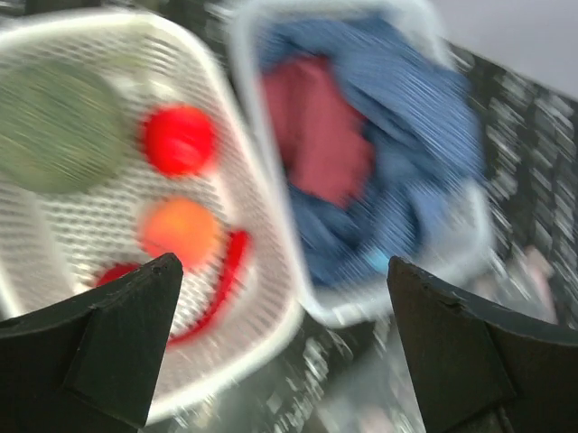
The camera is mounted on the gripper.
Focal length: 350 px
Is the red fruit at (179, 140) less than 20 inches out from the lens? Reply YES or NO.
YES

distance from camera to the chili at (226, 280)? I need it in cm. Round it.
40 centimeters

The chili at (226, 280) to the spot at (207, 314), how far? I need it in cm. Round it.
4 centimeters

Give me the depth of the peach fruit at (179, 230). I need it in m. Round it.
0.35 meters

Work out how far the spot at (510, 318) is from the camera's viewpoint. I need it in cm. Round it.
8 centimeters

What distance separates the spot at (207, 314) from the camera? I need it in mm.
397 millimeters

